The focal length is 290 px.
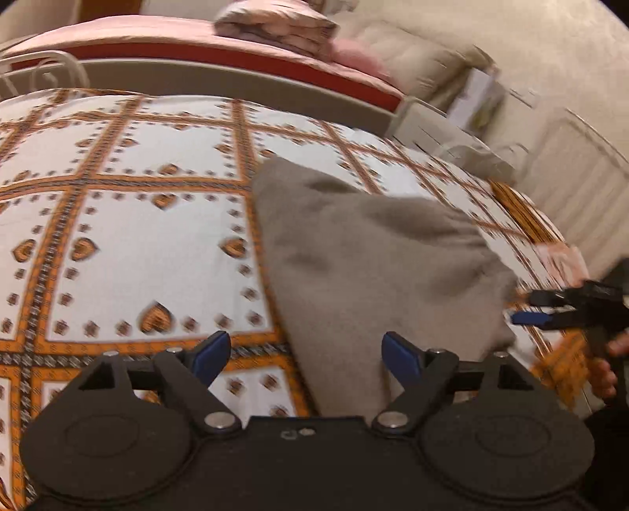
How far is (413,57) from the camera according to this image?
1.193 metres

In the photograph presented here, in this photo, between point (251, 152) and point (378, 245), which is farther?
point (251, 152)

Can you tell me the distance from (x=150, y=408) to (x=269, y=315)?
0.554 feet

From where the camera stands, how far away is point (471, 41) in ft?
3.624

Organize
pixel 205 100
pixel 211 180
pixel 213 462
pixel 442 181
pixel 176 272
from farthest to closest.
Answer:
1. pixel 442 181
2. pixel 205 100
3. pixel 211 180
4. pixel 176 272
5. pixel 213 462

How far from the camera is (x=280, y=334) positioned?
8.58 inches

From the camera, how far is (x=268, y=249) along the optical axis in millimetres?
246

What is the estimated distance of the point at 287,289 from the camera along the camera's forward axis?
0.218 meters

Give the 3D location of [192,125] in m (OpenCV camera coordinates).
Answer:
(-0.180, -0.222, 0.398)

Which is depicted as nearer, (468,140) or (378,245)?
(378,245)

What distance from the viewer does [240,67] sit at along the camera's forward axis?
3.005 feet

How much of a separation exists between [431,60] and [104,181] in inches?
61.19

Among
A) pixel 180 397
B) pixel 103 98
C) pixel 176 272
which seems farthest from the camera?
pixel 103 98

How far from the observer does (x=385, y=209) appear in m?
0.289

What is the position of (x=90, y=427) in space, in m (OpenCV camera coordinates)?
(-0.050, 0.037, 0.046)

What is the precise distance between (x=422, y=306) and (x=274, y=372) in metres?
0.134

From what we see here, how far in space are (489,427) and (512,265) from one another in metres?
0.585

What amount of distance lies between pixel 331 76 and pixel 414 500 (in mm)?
1328

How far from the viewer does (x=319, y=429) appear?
0.188 feet

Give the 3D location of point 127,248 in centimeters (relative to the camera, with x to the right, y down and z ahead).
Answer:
(-15.1, -1.6, 21.3)

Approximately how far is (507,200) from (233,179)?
0.918m

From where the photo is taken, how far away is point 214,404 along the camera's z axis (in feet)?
0.216

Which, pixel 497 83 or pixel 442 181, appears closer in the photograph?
pixel 442 181
